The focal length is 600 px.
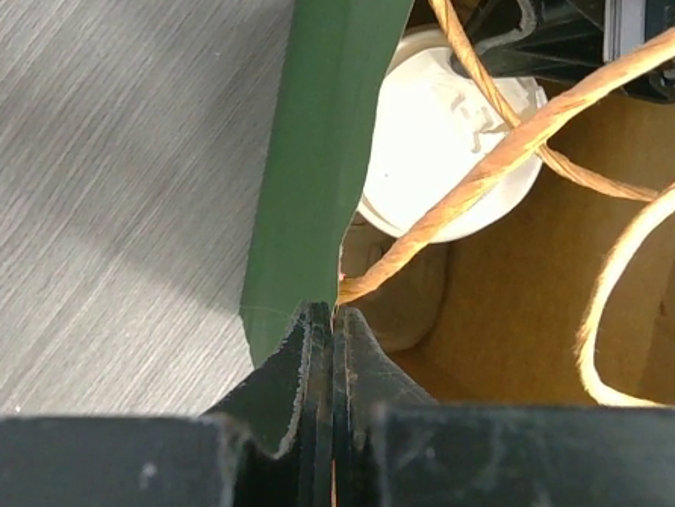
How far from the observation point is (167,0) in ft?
1.086

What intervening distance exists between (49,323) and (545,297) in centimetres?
27.6

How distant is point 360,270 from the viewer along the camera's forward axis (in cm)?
38.2

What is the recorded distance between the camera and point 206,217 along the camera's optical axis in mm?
363

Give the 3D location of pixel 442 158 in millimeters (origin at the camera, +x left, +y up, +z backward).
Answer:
(-42, 38, -235)

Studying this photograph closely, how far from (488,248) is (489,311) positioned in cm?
3.4

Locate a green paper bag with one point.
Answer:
[329,129]

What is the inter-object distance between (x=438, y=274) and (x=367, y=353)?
0.852 ft

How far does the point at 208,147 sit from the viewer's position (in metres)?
0.355

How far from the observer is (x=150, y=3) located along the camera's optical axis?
1.079 ft

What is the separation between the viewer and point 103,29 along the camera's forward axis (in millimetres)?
325

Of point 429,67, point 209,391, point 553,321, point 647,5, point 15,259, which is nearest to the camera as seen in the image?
point 647,5

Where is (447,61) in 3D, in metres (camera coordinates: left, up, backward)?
(-0.041, 0.072, -0.219)

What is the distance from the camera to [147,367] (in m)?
0.372

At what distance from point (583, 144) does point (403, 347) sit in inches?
6.45

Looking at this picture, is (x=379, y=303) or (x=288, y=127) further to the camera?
(x=379, y=303)

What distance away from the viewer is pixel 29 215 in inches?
13.15

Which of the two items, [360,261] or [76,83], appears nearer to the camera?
[76,83]
